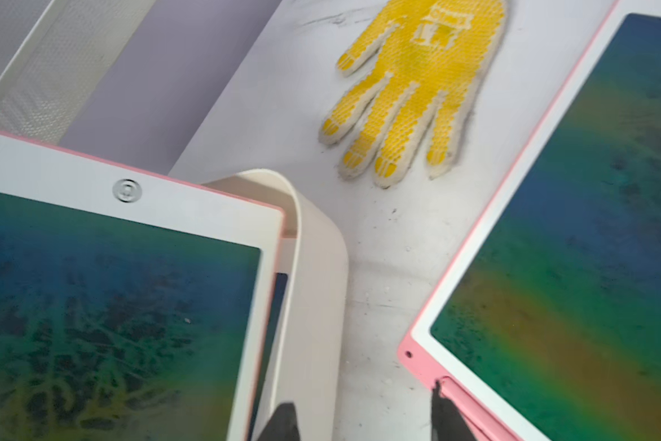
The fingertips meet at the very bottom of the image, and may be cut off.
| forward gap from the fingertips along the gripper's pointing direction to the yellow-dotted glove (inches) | 11.1 |
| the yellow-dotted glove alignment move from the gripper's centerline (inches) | right by 2.4, up by 2.6 |
